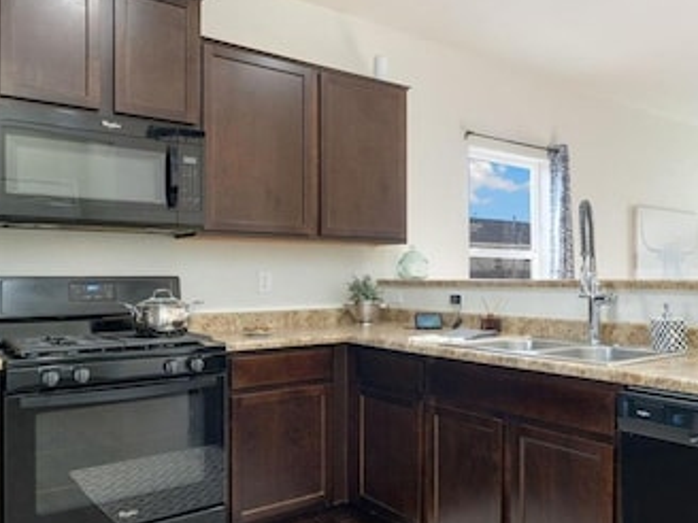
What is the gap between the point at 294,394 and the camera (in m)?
2.95

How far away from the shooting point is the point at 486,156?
4.69 m

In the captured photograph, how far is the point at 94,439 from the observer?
243 cm

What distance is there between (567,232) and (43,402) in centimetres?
382

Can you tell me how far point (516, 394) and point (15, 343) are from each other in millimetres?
1852

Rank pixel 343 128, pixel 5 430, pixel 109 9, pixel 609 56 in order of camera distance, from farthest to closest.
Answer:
pixel 609 56
pixel 343 128
pixel 109 9
pixel 5 430

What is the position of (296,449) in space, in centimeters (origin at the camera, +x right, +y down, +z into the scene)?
(-23, 87, 295)

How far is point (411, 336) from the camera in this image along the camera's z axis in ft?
9.59

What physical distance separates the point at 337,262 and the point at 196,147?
119 cm

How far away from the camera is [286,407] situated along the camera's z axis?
293cm

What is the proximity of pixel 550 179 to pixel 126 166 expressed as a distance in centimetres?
336

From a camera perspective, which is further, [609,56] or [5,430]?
[609,56]

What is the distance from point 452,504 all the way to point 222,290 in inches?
65.3

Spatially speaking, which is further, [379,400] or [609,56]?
[609,56]

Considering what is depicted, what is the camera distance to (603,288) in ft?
8.11

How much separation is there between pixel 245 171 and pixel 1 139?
3.16ft

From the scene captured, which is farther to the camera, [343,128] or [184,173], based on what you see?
[343,128]

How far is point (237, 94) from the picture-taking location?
311 centimetres

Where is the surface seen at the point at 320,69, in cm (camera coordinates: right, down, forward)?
(-12, -97, 337)

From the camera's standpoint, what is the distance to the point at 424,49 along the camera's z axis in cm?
433

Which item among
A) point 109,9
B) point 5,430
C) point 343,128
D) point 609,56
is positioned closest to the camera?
point 5,430

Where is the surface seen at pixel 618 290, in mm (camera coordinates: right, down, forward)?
(1095, 117, 2455)

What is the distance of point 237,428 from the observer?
110 inches
